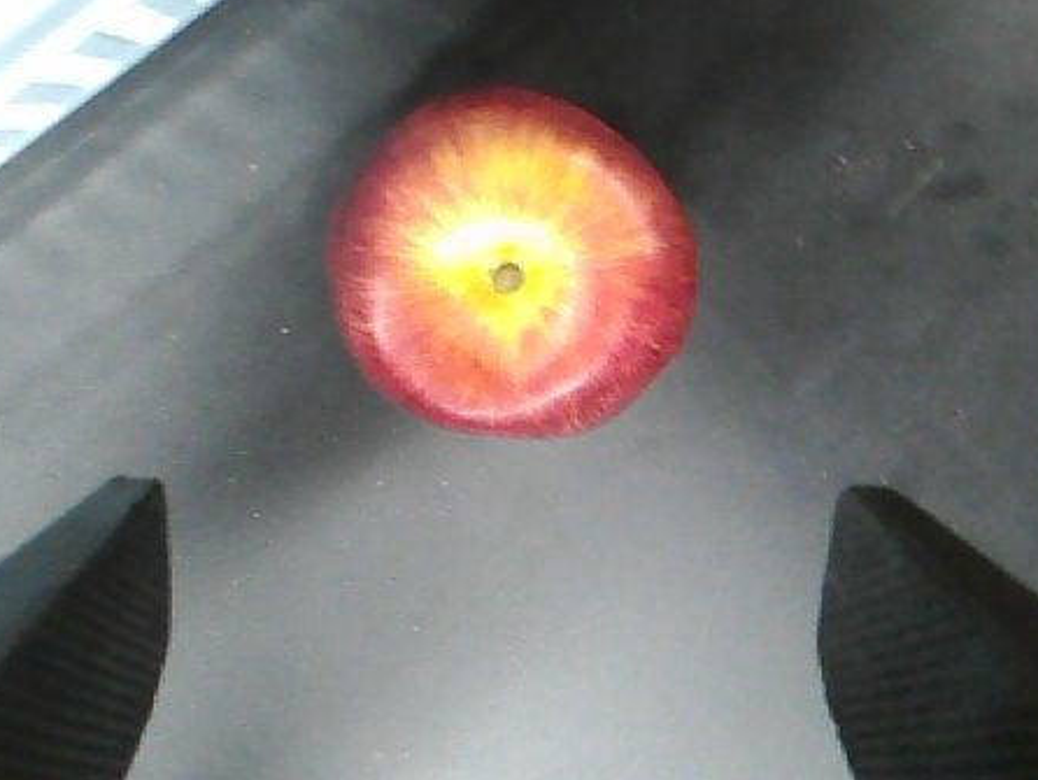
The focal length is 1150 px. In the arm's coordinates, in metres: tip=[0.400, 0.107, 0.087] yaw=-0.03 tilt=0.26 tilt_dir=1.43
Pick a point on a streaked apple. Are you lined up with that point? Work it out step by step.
Streaked apple: at (515, 257)
Going straight down, the gripper lands at: (486, 362)
Gap right in the image: about 0.005 m
Gap up in the image: about 0.021 m
Image right, in the arm's axes = (cos(yaw), sin(yaw)) = (cos(-0.03), sin(-0.03)) = (1.000, -0.030)
Image up, in the arm's axes = (-sin(yaw), cos(yaw)) = (0.030, 1.000)
Move = gap right * image right + gap up * image up = 0.005 * (1.000, -0.030) + 0.021 * (0.030, 1.000) = (0.006, 0.021) m
Target = tip + move = (0.400, 0.107) + (0.006, 0.021) = (0.406, 0.128) m
Distance to move = sqrt(0.006^2 + 0.021^2) = 0.022 m
Lined up (within 0.02 m)? 0.022 >= 0.02, so no
